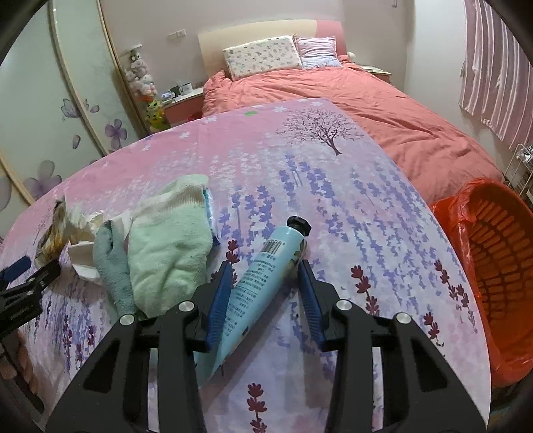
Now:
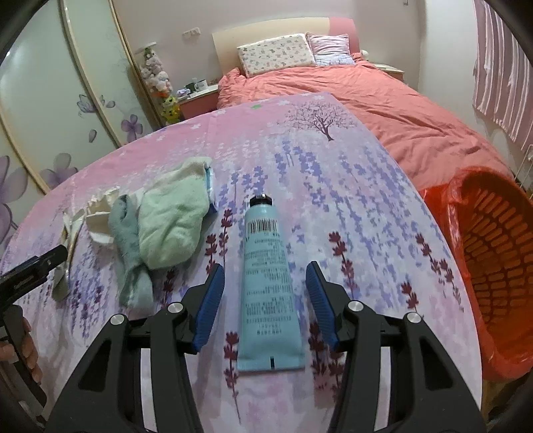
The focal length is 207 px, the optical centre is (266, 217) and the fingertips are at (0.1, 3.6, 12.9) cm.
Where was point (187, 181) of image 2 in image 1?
[183, 210]
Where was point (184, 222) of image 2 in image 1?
[185, 264]
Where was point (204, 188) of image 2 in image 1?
[205, 218]
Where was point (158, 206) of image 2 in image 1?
[151, 241]
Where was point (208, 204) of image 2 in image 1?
[211, 239]
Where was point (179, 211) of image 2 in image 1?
[178, 250]
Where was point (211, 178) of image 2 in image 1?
[210, 203]
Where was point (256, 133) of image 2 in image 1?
[254, 145]
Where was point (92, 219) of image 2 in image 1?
[74, 249]
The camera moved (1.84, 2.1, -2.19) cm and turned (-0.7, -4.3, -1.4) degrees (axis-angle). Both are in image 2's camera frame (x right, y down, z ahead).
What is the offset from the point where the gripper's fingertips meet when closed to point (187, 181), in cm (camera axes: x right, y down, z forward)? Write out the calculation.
Match in image 1: (183, 210)
Lens distortion: small
With the camera's turn undone = (183, 210) rotated by (0.7, 4.3, 1.4) degrees = (201, 206)
Parallax in y = 206 - 181 = 25 px
Pixels from centre = 206 - 217 = -11 px
Depth = (focal length · move down - pixels from centre · move ahead) / parallax = (207 · 2.1 - (-11) · (-2.19)) / 25 = (434.7 - 24.09) / 25 = 410.61 / 25 = 16.4 cm
Right of the camera ≈ -6.7 cm
Down from the camera ≈ -3.0 cm
Offset = (right, down, depth) - fingertips = (-6.7, -3.0, 16.4) - (0.1, 3.6, 12.9) = (-6.8, -6.6, 3.5) cm
Would closing now pinch that exact spot? no
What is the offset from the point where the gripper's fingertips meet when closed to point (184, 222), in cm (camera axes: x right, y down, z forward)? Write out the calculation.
Match in image 1: (185, 264)
Lens distortion: too large to triangulate
Depth ≈ 13.5 cm
Right of the camera ≈ -5.7 cm
Down from the camera ≈ 0.4 cm
Offset = (right, down, depth) - fingertips = (-5.7, 0.4, 13.5) - (0.1, 3.6, 12.9) = (-5.8, -3.2, 0.6) cm
Would closing now pinch that exact spot? no
